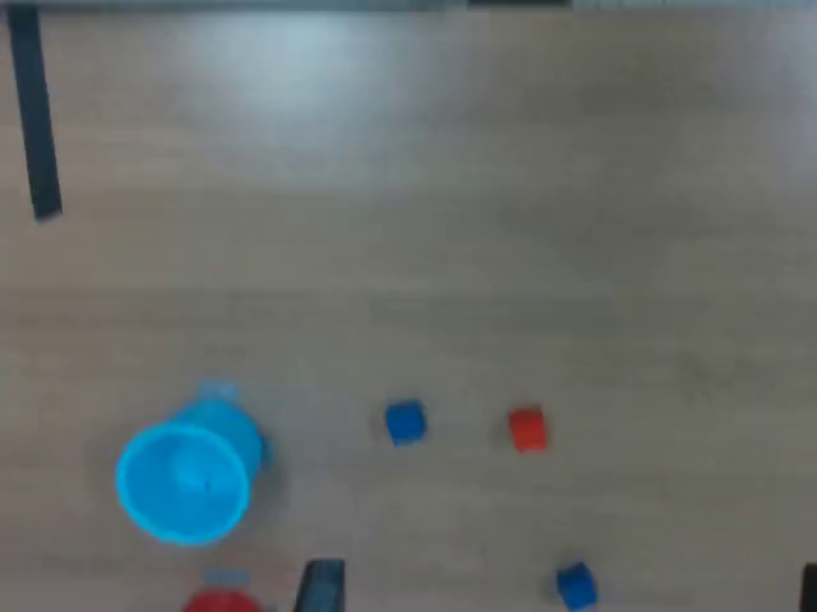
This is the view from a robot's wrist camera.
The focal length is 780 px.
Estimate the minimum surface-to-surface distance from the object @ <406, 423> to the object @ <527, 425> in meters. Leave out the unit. 0.07
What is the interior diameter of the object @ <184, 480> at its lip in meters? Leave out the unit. 0.09
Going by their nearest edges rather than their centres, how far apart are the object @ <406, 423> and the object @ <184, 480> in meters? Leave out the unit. 0.10
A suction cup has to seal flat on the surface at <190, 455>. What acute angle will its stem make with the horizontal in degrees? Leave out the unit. 89
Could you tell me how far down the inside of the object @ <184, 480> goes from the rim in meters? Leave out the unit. 0.07
